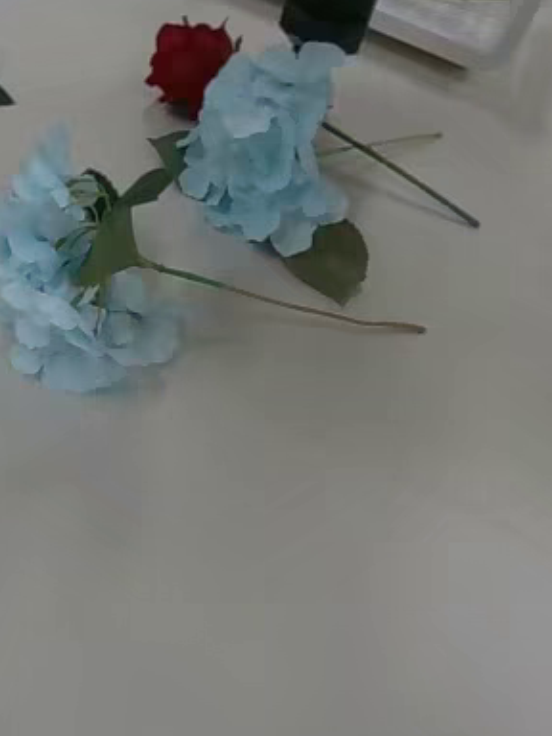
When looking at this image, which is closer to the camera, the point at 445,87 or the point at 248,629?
the point at 248,629

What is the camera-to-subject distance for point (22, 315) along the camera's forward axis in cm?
42.1

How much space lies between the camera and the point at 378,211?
0.64m

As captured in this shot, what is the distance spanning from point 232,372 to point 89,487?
0.411 feet

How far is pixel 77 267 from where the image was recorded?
431 millimetres

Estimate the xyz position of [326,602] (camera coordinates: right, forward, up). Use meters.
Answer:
(0.027, 0.416, -0.129)

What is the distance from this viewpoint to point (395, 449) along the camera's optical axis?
49.2cm

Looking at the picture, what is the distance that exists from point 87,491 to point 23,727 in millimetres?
125

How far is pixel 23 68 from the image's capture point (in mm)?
637

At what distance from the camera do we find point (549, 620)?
446mm

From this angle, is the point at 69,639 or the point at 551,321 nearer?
the point at 69,639

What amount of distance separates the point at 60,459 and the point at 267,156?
0.806 ft

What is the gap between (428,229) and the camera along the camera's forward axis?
63.8 cm

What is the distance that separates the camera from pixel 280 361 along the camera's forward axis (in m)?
0.51

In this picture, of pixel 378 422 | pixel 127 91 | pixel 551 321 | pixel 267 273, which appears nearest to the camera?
pixel 378 422

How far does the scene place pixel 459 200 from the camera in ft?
2.21

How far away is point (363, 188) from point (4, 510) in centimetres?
40.6

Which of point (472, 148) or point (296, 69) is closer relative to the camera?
point (296, 69)

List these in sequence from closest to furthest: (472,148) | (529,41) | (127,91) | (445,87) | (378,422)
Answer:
(378,422), (127,91), (472,148), (445,87), (529,41)

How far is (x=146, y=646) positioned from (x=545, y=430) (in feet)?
1.02

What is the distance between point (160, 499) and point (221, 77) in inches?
11.51

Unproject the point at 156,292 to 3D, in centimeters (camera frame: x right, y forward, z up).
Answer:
(-8.4, 52.2, 5.3)

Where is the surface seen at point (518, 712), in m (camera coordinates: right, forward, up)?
(0.129, 0.408, -0.183)
